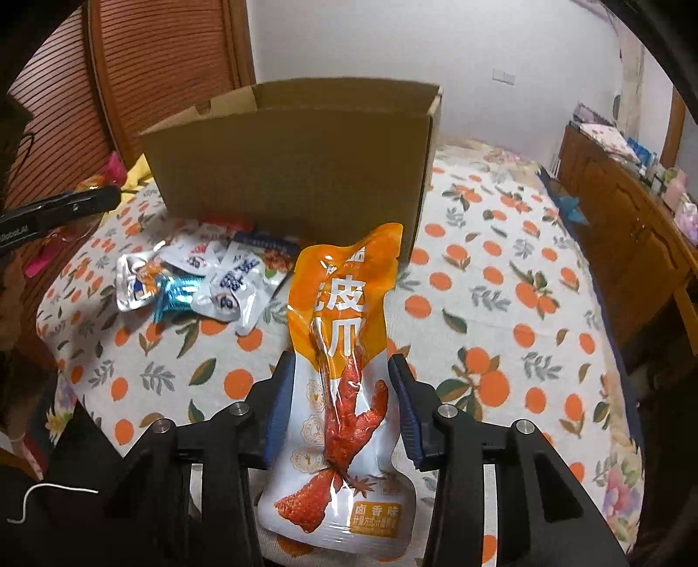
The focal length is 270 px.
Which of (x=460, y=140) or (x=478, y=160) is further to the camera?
(x=460, y=140)

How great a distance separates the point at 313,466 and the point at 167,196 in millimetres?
328

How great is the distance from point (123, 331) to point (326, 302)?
0.202 m

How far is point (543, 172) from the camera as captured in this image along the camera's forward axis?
38.95 inches

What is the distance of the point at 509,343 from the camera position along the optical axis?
0.547 ft

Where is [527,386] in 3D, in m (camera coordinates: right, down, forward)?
(0.128, 0.067, 0.144)

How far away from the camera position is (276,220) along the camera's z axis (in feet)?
0.781

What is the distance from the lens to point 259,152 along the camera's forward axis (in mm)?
181

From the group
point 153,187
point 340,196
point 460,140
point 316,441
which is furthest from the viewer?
point 460,140

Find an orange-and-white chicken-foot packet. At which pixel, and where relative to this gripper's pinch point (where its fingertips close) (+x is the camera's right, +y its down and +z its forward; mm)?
[340,371], offset (-1, -1, -15)

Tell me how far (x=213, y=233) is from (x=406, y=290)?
194 millimetres

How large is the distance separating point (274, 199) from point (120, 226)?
299 millimetres

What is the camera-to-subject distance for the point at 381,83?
0.288 metres

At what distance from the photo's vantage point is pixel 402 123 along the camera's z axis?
133 mm

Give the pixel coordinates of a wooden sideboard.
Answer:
(633, 210)

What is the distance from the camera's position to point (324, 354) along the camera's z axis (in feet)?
0.388

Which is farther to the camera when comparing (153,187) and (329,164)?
(153,187)

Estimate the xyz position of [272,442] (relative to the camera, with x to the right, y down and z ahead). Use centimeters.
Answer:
(-2.1, 4.5, 6.9)

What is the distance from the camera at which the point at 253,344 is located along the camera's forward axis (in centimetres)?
17.7
